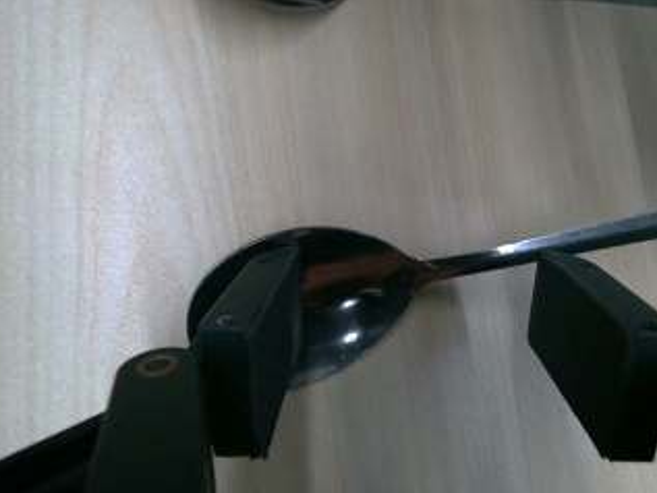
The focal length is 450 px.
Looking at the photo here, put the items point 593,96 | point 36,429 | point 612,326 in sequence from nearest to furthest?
1. point 612,326
2. point 36,429
3. point 593,96

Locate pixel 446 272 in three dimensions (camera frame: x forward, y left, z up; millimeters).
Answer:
(115, -31, -7)

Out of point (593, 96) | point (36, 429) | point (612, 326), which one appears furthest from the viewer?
point (593, 96)

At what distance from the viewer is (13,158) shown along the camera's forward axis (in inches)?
4.13

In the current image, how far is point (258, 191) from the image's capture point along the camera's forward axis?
113 mm

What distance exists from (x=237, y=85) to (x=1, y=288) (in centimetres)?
6.9

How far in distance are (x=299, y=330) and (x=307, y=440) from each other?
0.115 ft

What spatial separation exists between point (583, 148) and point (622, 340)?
8.7cm

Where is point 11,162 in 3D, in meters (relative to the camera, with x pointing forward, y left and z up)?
(0.105, 0.069, 0.018)

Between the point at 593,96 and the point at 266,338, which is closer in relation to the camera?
the point at 266,338

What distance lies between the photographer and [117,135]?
0.11 metres

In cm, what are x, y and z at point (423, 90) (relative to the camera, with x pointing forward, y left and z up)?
(12.3, -2.7, 4.3)

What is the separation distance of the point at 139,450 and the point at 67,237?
72 mm

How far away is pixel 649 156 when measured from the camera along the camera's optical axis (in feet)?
0.44

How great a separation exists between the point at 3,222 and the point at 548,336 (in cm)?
11.7

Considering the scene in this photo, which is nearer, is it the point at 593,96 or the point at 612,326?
the point at 612,326

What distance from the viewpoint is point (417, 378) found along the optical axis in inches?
4.49

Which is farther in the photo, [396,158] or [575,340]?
[396,158]

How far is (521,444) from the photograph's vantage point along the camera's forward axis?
4.59 inches

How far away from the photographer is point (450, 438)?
11.4 centimetres

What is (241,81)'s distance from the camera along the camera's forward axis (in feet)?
0.38

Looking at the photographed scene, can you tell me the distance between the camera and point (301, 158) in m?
0.12

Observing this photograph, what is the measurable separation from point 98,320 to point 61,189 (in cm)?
3.0
